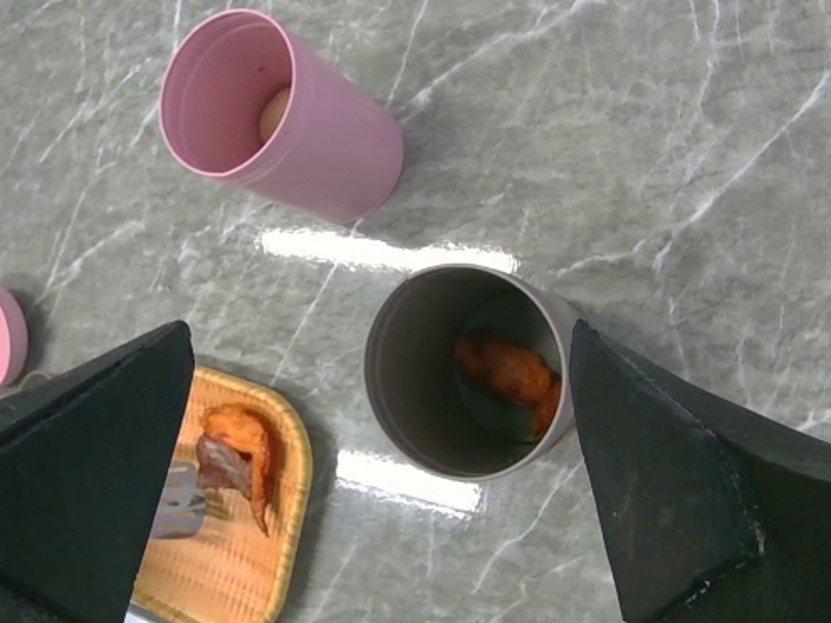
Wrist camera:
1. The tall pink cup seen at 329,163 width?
3.8 inches
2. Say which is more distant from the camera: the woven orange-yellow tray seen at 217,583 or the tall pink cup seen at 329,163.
the woven orange-yellow tray
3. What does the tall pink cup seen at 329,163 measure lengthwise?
7.1 inches
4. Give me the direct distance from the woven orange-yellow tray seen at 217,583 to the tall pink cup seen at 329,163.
13.6 inches
